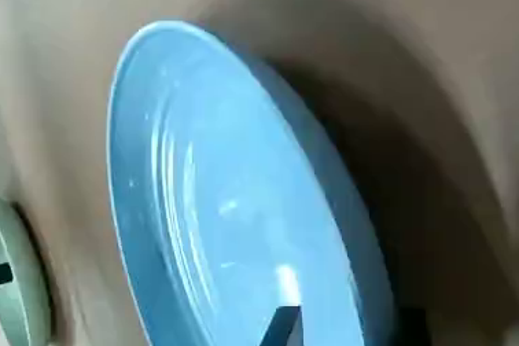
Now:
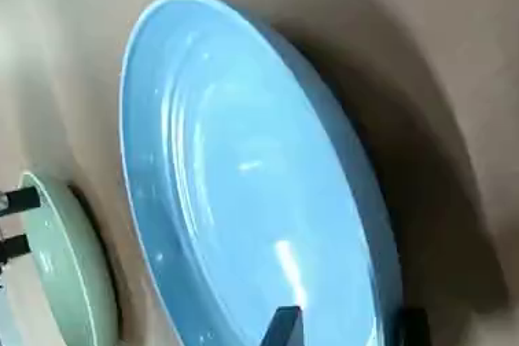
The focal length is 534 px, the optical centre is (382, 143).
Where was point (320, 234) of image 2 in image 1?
[205, 241]
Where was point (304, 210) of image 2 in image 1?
[194, 222]
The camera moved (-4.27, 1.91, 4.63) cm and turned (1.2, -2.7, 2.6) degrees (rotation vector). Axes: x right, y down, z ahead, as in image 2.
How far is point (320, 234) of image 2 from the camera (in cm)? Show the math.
Same point in image 1: (205, 241)
Lens distortion: small
Without the rotation = (205, 241) rotated by (-1.2, 2.7, -2.6) degrees = (237, 258)
Parallax in x = 237 - 320 = -83 px
Pixels from centre = 237 - 382 = -145 px
Depth = (focal length × move right - pixels from centre × move ahead) / parallax = (534 × (-4.27) - (-145) × 4.63) / (-83) = (-2280.18 - (-671.35)) / (-83) = -1608.83 / (-83) = 19.4 cm
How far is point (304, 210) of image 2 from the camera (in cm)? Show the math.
Same point in image 1: (194, 222)
Lens distortion: small
Without the rotation = (194, 222) rotated by (-1.2, 2.7, -2.6) degrees = (225, 240)
Parallax in x = 225 - 304 = -79 px
Pixels from centre = 225 - 382 = -157 px
Depth = (focal length × move right - pixels from centre × move ahead) / parallax = (534 × (-4.27) - (-157) × 4.63) / (-79) = (-2280.18 - (-726.91)) / (-79) = -1553.27 / (-79) = 19.7 cm
